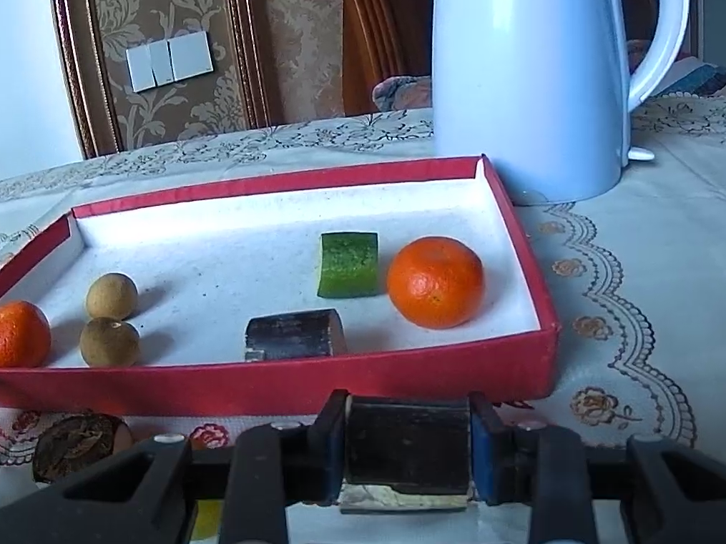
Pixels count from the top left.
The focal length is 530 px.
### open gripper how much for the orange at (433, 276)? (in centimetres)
I'd estimate 4.2 cm.

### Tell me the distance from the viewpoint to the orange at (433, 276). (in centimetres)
It's about 22.3 cm away.

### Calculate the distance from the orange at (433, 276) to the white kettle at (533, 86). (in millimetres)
Best guess: 180 mm.

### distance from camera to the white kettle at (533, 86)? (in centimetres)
Its depth is about 33.2 cm.

